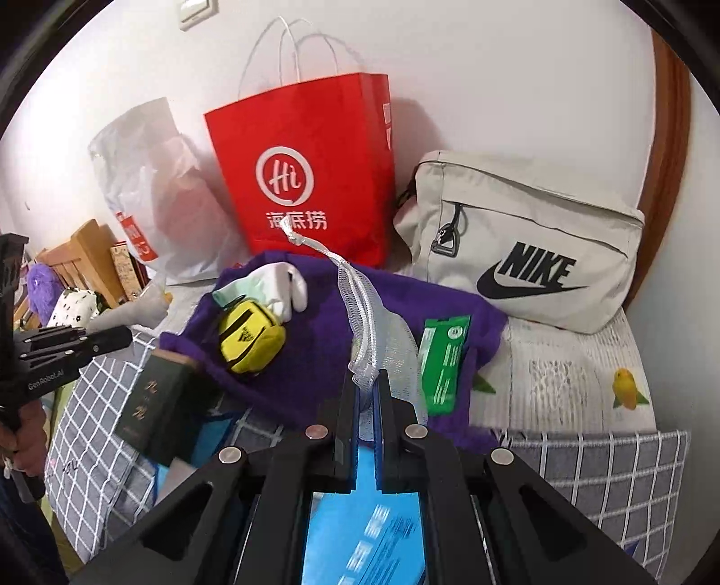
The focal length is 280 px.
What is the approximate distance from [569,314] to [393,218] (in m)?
0.280

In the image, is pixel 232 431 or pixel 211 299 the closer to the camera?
pixel 232 431

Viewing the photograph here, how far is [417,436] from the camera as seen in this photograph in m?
0.077

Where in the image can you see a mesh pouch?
[360, 315]

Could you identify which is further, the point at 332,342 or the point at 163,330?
the point at 163,330

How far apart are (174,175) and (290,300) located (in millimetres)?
274

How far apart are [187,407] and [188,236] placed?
0.267 metres

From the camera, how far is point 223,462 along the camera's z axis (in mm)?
61

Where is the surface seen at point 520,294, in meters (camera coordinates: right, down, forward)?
(0.181, -0.014, 0.288)

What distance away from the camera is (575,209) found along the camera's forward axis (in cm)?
24.3

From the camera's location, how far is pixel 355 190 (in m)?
0.308

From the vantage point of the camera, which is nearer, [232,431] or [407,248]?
[232,431]

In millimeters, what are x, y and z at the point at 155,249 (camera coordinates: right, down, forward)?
(-337, -90, 343)

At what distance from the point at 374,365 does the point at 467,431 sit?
0.143m

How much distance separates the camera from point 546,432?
0.204 metres

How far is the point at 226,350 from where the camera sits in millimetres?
292

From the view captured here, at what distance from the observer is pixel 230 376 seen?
0.840ft

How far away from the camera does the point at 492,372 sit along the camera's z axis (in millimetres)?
273
